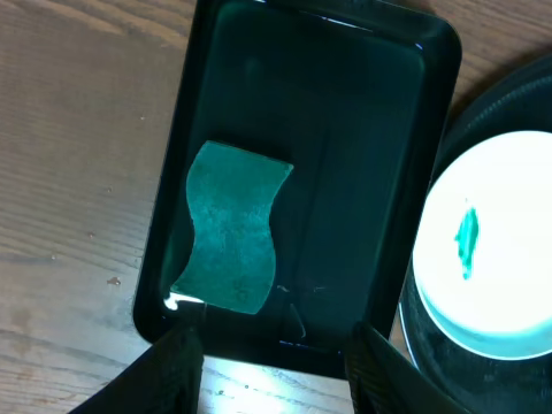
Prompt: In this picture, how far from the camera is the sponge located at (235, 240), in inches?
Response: roughly 10.7 inches

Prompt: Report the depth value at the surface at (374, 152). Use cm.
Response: roughly 30.1 centimeters

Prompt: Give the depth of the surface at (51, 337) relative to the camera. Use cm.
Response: roughly 29.3 centimeters

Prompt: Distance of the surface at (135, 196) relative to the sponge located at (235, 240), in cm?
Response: roughly 8.9 centimeters

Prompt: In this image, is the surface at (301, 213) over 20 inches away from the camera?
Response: nope

